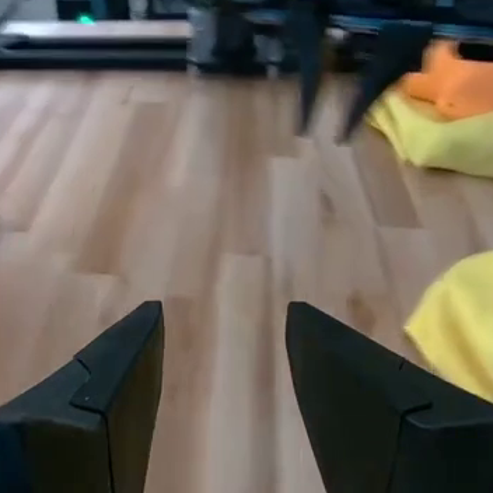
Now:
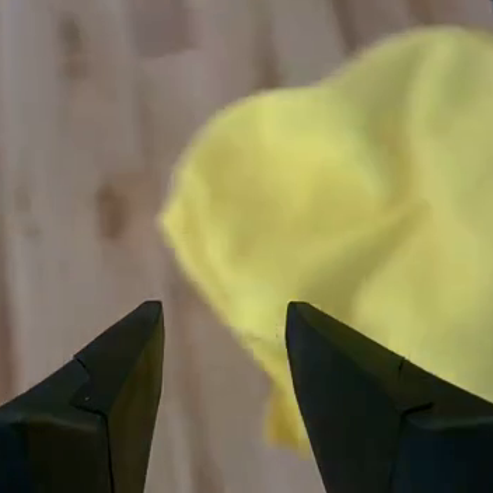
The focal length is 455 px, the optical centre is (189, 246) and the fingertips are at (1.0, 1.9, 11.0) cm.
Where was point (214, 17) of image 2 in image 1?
[433, 212]
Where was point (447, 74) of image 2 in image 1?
out of view
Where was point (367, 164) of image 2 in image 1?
out of view
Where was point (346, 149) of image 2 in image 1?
out of view
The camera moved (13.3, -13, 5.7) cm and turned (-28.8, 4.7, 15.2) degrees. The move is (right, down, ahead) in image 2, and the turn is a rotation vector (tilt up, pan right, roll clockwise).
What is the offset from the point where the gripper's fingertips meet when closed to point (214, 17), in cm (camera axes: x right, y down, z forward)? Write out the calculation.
In image 1: (433, 212)
Lens distortion: small
Corrected for the turn = (433, 212) rotated by (28.8, -4.7, -15.2) degrees = (381, -117)
Shift in x = 381 - 214 = 167 px
Pixels from centre = 381 - 189 = 192 px
Depth = (focal length * move right - pixels from centre * move ahead) / shift = (455 * 13.3 - 192 * 5.7) / 167 = (6051.5 - 1094.4) / 167 = 4957.1 / 167 = 29.7 cm
Right of the camera ≈ 1.7 cm
Down from the camera ≈ -15.1 cm
From the fingertips = (right, down, depth) - fingertips = (1.7, -15.1, 29.7) - (1.0, 1.9, 11.0) = (0.7, -17.0, 18.7) cm
Between the fingers? no
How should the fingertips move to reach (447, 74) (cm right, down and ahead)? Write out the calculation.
In image 1: out of view, so can't triangulate
Depth by eye ≈ 17.3 cm
Right of the camera = (x - centre x) * depth / focal length = (447 - 189) * 17.3 / 455 = 9.8 cm
Down from the camera = (y - centre y) * depth / focal length = (74 - 246) * 17.3 / 455 = -6.5 cm
From the fingertips = (right, down, depth) - fingertips = (9.8, -6.5, 17.3) - (1.0, 1.9, 11.0) = (8.8, -8.4, 6.3) cm
Between the fingers? no
